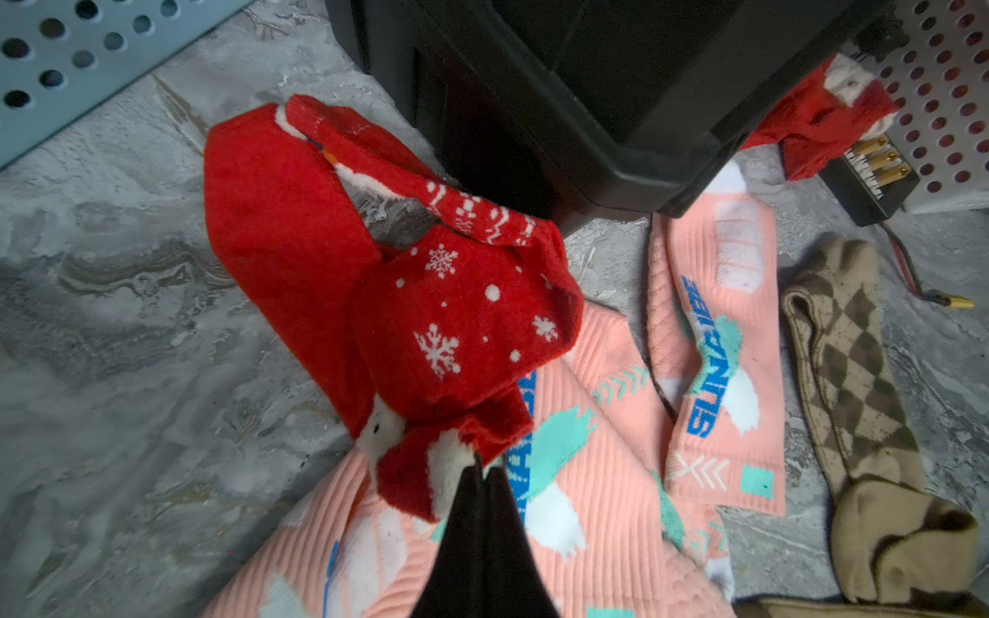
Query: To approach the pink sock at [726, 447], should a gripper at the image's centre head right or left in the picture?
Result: Right.
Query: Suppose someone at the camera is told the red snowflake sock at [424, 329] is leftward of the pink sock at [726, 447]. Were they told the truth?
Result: Yes.
